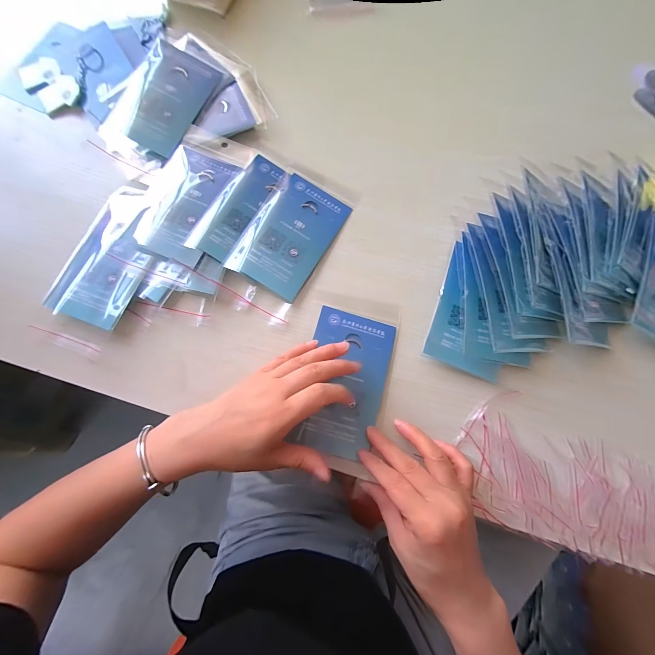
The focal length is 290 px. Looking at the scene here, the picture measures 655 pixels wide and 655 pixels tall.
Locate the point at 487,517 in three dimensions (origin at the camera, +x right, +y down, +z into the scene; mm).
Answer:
(143, 170, 261)

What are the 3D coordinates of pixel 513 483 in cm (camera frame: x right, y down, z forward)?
(17.0, 14.3, 26.7)

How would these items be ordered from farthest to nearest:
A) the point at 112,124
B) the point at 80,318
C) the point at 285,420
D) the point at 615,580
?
the point at 615,580
the point at 112,124
the point at 80,318
the point at 285,420

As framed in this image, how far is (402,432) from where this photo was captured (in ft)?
0.870

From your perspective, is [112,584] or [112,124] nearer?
[112,124]

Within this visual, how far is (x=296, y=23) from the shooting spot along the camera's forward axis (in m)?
0.417

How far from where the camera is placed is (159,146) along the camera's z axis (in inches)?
13.44

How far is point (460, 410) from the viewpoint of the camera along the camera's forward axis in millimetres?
287

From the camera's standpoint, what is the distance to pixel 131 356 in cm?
29.4

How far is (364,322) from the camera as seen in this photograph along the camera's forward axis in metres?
0.304

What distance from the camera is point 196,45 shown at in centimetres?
37.1

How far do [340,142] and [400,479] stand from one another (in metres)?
0.382

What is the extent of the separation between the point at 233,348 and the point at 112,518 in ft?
0.583

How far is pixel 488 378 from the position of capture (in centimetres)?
28.9

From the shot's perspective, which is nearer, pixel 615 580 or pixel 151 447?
pixel 151 447

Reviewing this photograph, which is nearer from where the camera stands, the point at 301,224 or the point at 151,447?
the point at 151,447

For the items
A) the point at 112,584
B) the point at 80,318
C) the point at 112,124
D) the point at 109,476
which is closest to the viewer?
the point at 109,476

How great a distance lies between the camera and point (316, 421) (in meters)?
0.278

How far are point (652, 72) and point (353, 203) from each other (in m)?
0.453

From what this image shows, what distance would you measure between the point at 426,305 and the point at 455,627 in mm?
262

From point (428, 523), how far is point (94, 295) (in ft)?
1.207

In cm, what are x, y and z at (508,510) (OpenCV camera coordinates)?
(16.2, 16.4, 26.2)

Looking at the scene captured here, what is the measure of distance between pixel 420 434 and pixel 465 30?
0.580 meters
